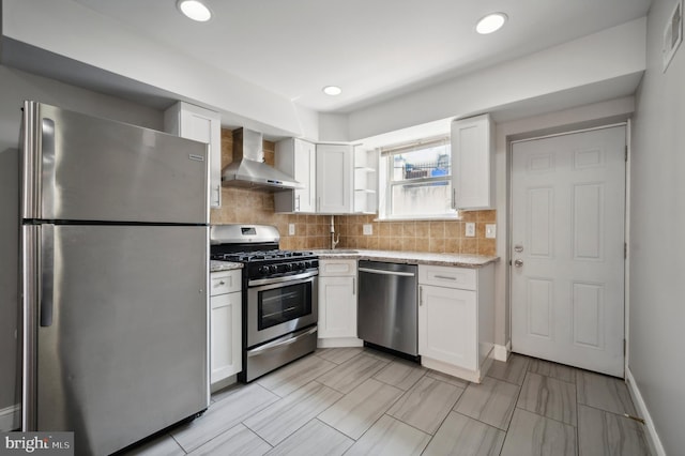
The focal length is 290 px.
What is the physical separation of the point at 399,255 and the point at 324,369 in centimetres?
119

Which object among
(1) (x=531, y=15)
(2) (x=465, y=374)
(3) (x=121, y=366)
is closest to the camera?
(3) (x=121, y=366)

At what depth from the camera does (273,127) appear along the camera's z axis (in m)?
2.82

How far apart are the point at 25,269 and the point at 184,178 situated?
78 centimetres

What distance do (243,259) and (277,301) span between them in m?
0.46

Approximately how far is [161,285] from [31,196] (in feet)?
2.17

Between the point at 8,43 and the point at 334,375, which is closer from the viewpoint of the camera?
the point at 8,43

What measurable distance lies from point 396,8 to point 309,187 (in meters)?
1.88

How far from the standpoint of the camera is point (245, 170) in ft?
8.52

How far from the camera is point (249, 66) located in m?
2.34

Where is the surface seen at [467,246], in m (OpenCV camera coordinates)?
(1.21, 0.18, 2.86)

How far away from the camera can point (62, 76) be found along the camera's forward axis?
1.86 m

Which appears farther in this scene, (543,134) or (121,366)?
(543,134)

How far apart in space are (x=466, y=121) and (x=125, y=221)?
8.47 ft

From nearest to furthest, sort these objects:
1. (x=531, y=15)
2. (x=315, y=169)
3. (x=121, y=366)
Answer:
(x=121, y=366), (x=531, y=15), (x=315, y=169)

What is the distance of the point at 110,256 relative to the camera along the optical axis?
1442 mm

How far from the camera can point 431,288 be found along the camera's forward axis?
2398mm

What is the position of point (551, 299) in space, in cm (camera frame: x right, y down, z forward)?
(181, 62, 254)

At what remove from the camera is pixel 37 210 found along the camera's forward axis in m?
1.25

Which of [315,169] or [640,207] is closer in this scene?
[640,207]

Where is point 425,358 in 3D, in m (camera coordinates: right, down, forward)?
(0.70, 1.10, 2.49)

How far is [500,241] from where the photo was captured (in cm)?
265

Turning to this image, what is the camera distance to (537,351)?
8.56 feet
